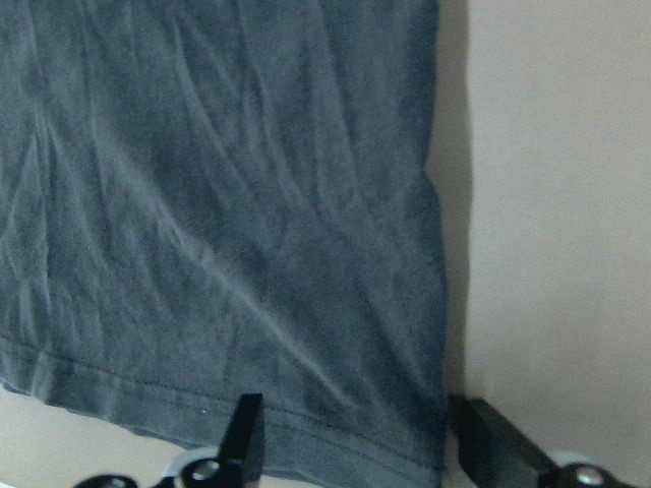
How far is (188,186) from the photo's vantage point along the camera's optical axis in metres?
0.158

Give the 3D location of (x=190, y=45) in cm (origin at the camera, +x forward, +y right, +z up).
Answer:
(14.8, -4.3, 6.2)

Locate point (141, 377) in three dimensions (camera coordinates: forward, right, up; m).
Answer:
(0.185, -0.073, -0.053)

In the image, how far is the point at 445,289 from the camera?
13.0cm

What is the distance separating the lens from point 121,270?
17.8 cm

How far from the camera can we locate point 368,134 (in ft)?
0.428

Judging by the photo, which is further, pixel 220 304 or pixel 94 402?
pixel 94 402

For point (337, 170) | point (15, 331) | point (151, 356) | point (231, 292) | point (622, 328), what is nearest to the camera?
point (622, 328)

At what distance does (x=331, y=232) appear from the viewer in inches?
5.60

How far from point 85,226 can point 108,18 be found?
7.5 cm

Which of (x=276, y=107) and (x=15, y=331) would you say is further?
(x=15, y=331)

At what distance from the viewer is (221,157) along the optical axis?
0.151m

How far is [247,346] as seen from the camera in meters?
0.163

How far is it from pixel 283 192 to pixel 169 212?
45 mm

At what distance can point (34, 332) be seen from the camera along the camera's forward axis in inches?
8.07

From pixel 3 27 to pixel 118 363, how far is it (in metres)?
0.137

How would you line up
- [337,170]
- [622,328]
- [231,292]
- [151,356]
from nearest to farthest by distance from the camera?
1. [622,328]
2. [337,170]
3. [231,292]
4. [151,356]

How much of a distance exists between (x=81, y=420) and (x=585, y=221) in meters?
0.214

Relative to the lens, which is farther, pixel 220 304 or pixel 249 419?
pixel 220 304

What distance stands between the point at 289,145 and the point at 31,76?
11.3 centimetres

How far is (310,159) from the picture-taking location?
0.457ft

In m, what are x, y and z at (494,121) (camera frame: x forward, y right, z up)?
(0.118, 0.042, 0.030)

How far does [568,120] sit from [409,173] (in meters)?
0.040
